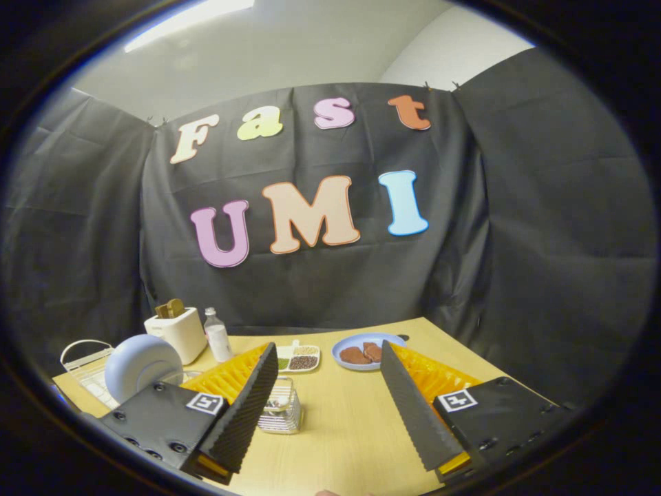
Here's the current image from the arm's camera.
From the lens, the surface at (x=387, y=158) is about 36 inches away.
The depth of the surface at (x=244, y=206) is 37 inches.
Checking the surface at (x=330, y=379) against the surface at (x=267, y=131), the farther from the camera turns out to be the surface at (x=267, y=131).
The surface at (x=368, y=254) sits 35 inches from the camera.
